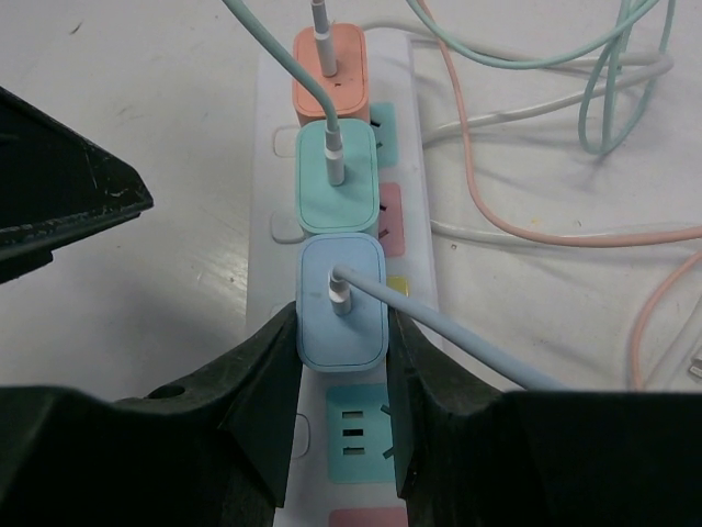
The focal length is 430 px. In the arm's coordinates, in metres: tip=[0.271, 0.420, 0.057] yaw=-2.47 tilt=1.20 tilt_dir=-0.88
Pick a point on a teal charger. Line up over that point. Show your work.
Teal charger: pixel (347, 208)
Where the gripper would land: (344, 314)
Offset right in the picture ~ 0.003 m
Offset up in the picture ~ 0.030 m
Picture right, in the arm's axes = (cos(yaw), sin(yaw)) = (cos(-2.47), sin(-2.47)) = (-0.783, -0.622)
Picture up, in the arm's axes = (-sin(yaw), cos(yaw)) = (0.622, -0.783)
Move = offset right * picture right + offset up * picture up = 0.003 * (-0.783, -0.622) + 0.030 * (0.622, -0.783) = (0.016, -0.025) m
Target = tip + move = (0.271, 0.420) + (0.016, -0.025) = (0.287, 0.395) m
Distance to move = sqrt(0.016**2 + (-0.025)**2) = 0.030 m
Lined up to begin with (within 0.02 m)? 0.030 >= 0.02, so no
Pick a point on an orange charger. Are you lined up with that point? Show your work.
Orange charger: pixel (347, 88)
Where the gripper would land: (344, 314)
Offset right in the picture ~ 0.002 m
Offset up in the picture ~ 0.074 m
Picture right, in the arm's axes = (cos(yaw), sin(yaw)) = (cos(-2.47), sin(-2.47)) = (-0.783, -0.622)
Picture up, in the arm's axes = (-sin(yaw), cos(yaw)) = (0.622, -0.783)
Move = offset right * picture right + offset up * picture up = 0.002 * (-0.783, -0.622) + 0.074 * (0.622, -0.783) = (0.044, -0.059) m
Target = tip + move = (0.271, 0.420) + (0.044, -0.059) = (0.315, 0.361) m
Distance to move = sqrt(0.044**2 + (-0.059)**2) = 0.074 m
Lined up (within 0.02 m)? 0.074 >= 0.02, so no
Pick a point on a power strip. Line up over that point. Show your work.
Power strip: pixel (318, 500)
Where the gripper would land: (344, 314)
Offset right in the picture ~ -0.009 m
Offset up in the picture ~ -0.062 m
Picture right, in the arm's axes = (cos(yaw), sin(yaw)) = (cos(-2.47), sin(-2.47)) = (-0.783, -0.622)
Picture up, in the arm's axes = (-sin(yaw), cos(yaw)) = (0.622, -0.783)
Move = offset right * picture right + offset up * picture up = -0.009 * (-0.783, -0.622) + (-0.062) * (0.622, -0.783) = (-0.032, 0.054) m
Target = tip + move = (0.271, 0.420) + (-0.032, 0.054) = (0.239, 0.474) m
Distance to move = sqrt((-0.032)**2 + 0.054**2) = 0.063 m
Lined up to begin with (within 0.02 m)? 0.063 >= 0.02, so no
